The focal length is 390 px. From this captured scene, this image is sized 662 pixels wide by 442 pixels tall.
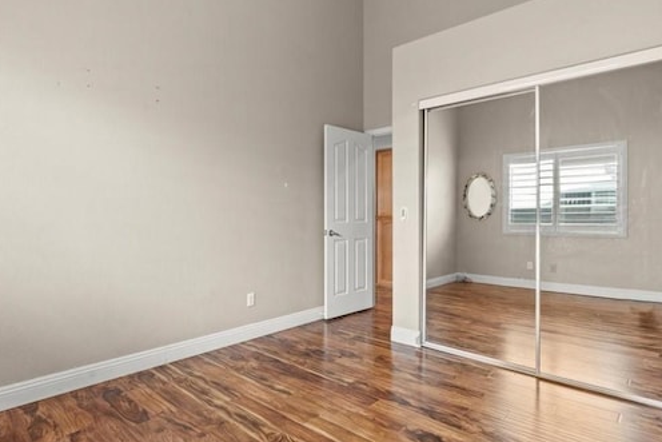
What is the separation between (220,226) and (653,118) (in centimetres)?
330

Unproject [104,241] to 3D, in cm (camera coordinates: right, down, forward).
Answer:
(-165, 14, 287)

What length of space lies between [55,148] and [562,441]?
351 cm

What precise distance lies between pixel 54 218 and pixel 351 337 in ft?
8.66

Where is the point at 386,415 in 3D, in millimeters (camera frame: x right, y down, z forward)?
(324, 1138, 2301)

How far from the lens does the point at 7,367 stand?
8.09 feet

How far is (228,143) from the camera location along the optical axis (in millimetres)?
3599

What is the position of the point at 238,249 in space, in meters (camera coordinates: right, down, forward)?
(-0.87, 0.26, 3.69)

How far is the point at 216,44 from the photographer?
3.51 meters

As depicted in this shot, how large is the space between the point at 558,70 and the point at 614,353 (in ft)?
6.52

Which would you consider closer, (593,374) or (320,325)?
(593,374)

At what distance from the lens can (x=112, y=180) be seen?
2896 mm

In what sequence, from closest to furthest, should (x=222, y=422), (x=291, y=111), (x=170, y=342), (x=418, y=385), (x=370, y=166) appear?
(x=222, y=422) → (x=418, y=385) → (x=170, y=342) → (x=291, y=111) → (x=370, y=166)

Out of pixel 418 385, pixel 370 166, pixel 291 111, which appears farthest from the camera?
pixel 370 166

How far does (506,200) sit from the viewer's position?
3034 millimetres

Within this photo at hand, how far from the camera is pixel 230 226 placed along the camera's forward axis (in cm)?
363

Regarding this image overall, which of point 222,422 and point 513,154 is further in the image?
point 513,154

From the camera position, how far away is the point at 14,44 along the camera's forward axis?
2.46 meters

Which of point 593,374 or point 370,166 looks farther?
point 370,166

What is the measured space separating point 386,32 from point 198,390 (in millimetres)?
4387

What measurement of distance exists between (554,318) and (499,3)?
3.19m

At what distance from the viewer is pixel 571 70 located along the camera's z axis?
2.69 meters

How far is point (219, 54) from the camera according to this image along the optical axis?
353 centimetres
